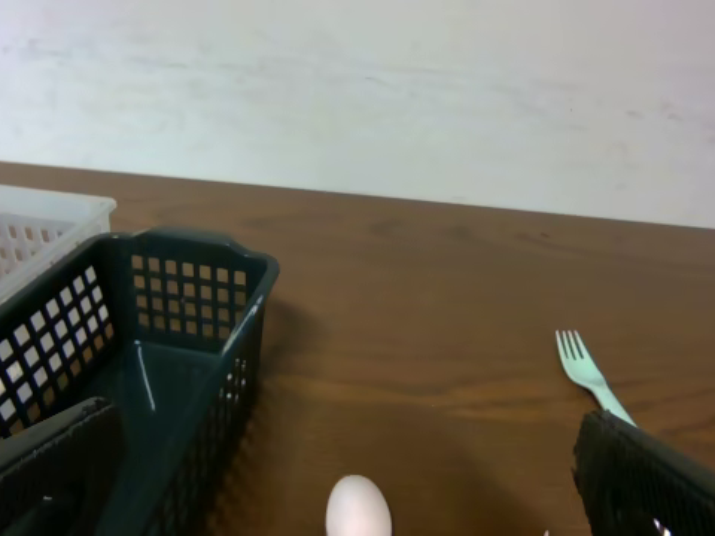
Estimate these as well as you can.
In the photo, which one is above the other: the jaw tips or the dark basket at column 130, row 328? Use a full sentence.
The dark basket at column 130, row 328 appears above the jaw tips in the photo.
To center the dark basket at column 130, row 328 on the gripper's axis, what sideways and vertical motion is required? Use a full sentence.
To line the gripper up with the dark basket at column 130, row 328 in its own frame, it should move 15.7 cm to the left and 11.5 cm down.
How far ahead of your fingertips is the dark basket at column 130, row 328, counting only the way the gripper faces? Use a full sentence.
The dark basket lies ahead of the gripper tips, along the gripper axis, by 22.6 cm.
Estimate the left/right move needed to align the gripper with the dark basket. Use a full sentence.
With respect to the gripper tips, the lateral displacement of the dark basket is 15.7 cm to the left.
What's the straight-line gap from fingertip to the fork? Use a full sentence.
The gap between the jaw tips and the fork is about 32.7 cm.
